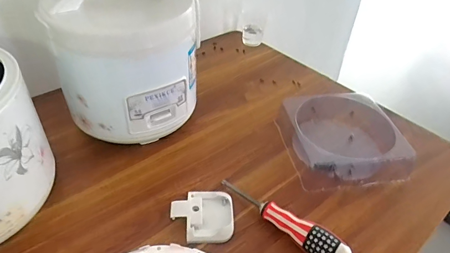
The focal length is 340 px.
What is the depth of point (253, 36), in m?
0.827
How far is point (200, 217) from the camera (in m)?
0.424
